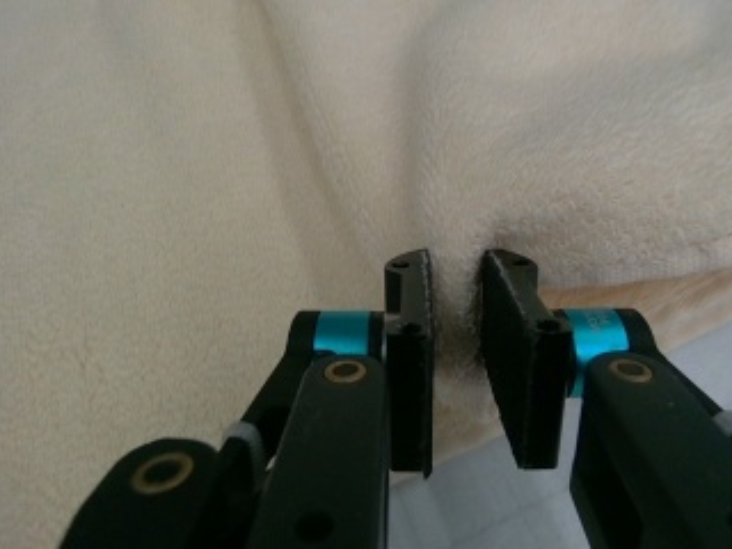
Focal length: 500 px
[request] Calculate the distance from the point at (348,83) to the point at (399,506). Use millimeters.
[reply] 130 mm.
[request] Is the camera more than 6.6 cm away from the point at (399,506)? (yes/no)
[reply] Yes.
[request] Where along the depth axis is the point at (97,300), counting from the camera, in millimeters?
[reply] 156 mm.
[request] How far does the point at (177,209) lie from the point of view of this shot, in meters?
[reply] 0.167 m.
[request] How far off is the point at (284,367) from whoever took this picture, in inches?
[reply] 3.1 in.
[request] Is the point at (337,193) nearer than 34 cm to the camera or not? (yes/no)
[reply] Yes.
